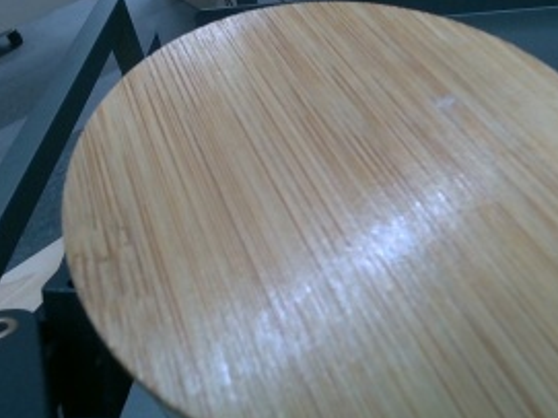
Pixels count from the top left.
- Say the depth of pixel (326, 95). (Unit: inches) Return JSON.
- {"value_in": 3.4}
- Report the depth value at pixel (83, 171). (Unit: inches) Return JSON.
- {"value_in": 3.1}
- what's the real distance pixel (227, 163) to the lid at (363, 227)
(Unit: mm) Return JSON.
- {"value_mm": 26}
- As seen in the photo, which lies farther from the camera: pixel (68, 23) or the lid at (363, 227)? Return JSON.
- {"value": "pixel (68, 23)"}
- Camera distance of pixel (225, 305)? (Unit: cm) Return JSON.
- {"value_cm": 6.4}
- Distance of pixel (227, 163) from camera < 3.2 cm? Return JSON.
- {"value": false}
